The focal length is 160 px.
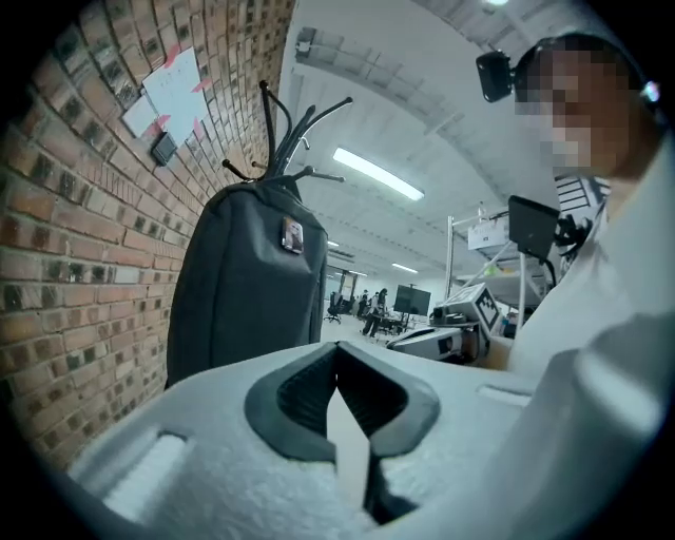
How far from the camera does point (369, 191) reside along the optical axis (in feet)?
8.426

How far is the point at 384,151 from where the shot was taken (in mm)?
1678

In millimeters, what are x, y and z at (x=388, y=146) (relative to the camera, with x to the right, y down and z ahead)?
(605, -1467, 1584)

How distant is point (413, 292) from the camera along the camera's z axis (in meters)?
3.955

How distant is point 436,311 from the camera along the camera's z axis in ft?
0.792

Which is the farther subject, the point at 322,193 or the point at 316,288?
the point at 322,193

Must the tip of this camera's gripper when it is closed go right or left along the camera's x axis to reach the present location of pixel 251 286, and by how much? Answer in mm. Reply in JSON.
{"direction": "left", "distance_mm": 118}

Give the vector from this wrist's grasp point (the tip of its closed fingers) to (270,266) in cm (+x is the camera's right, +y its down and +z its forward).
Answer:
(-10.2, -5.6, 10.1)

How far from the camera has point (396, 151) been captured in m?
1.623

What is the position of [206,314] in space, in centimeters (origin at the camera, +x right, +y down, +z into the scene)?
(-15.2, 5.4, 14.9)

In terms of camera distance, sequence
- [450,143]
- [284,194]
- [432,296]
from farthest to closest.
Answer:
[432,296] → [450,143] → [284,194]

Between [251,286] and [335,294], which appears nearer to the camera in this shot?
[251,286]

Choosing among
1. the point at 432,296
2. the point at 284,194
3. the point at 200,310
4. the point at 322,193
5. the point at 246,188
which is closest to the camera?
the point at 200,310

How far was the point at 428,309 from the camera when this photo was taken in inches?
158.81

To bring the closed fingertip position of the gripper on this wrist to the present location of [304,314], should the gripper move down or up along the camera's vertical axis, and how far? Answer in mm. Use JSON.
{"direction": "down", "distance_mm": 26}

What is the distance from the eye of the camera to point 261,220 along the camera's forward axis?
22.6 centimetres

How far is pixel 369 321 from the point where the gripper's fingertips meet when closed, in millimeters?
4653

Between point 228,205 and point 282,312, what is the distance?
172mm

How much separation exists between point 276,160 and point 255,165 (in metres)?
0.196

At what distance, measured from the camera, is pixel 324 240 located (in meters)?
0.357

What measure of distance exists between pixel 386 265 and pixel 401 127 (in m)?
3.616

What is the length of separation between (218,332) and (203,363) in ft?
0.151

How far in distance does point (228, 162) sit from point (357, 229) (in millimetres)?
3844

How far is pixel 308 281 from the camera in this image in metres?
0.270

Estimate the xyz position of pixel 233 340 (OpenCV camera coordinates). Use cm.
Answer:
(-12.6, 8.7, 16.3)

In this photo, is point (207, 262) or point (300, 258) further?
point (300, 258)

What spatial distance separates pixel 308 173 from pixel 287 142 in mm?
188
